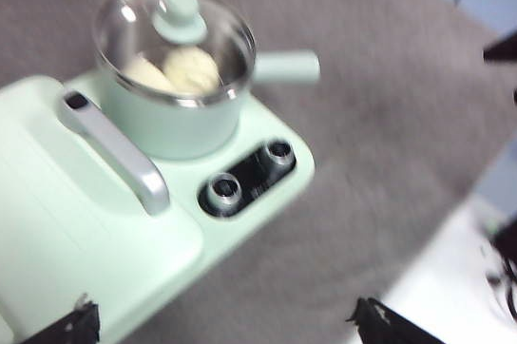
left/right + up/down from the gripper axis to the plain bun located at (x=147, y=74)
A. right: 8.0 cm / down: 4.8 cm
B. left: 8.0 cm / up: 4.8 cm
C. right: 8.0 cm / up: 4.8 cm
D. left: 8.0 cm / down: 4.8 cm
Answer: B. left: 8.0 cm / up: 4.8 cm
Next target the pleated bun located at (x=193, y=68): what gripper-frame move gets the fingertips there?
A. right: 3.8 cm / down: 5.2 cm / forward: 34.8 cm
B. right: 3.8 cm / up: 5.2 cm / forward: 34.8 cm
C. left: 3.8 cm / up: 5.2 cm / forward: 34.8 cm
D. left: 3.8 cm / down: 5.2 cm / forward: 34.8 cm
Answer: C. left: 3.8 cm / up: 5.2 cm / forward: 34.8 cm
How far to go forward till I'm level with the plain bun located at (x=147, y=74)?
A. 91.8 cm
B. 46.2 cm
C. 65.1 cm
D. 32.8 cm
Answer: D. 32.8 cm
